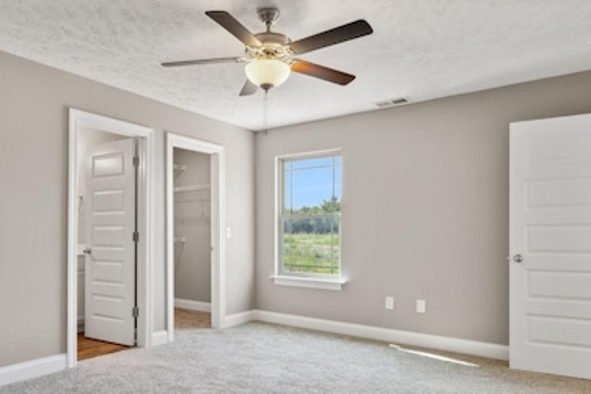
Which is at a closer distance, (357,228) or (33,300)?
(33,300)

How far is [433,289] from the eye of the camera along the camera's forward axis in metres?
4.96

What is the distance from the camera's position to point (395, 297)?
516cm

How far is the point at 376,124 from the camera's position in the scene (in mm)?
5409

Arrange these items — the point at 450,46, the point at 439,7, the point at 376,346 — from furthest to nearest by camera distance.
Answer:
the point at 376,346
the point at 450,46
the point at 439,7

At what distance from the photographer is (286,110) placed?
17.4 feet

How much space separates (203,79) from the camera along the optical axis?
419 cm

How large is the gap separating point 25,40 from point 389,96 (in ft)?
10.5

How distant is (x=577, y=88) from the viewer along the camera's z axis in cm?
445

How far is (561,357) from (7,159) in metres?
4.56

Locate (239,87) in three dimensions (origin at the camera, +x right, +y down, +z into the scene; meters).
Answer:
(-0.52, -0.98, 4.46)

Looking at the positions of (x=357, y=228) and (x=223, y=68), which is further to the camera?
(x=357, y=228)

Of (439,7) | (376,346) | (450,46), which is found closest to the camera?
(439,7)

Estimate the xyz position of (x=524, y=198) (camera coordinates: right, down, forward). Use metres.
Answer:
(1.86, 0.03, 4.30)

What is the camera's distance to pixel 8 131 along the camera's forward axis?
348cm

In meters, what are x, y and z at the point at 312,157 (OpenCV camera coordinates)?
(0.17, -0.45, 5.93)

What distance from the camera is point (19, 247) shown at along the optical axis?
11.4 ft

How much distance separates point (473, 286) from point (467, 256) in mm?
284

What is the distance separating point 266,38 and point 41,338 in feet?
9.24

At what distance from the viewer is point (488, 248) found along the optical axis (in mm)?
4713

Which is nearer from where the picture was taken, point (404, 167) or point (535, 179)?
point (535, 179)

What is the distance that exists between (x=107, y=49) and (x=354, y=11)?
174 centimetres

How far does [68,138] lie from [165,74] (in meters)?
0.97
